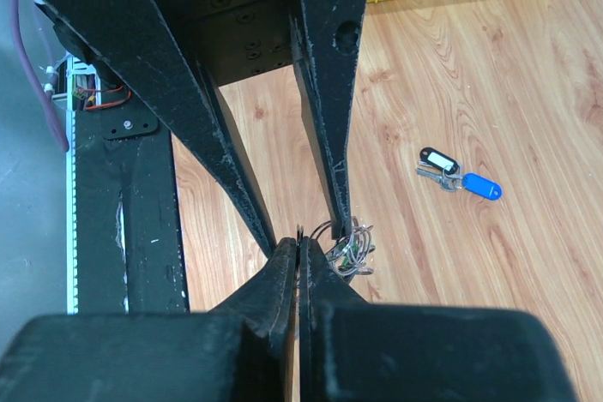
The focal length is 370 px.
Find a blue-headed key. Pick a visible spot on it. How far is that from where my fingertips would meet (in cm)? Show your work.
Where the fingertips would meet: at (282, 248), depth ≈ 14.9 cm
Blue-headed key: at (476, 183), depth ≈ 43.9 cm
Forward = object depth − fingertip depth = 43.9 − 14.9 = 29.0 cm
Right of the fingertips ≈ 22.0 cm
Down from the fingertips ≈ -4.2 cm
Distance = √(forward² + right² + down²) = √(29.0² + 22.0² + (-4.2)²) = 36.6 cm
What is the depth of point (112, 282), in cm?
40.9
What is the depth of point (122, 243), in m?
0.423
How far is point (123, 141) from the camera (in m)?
0.461
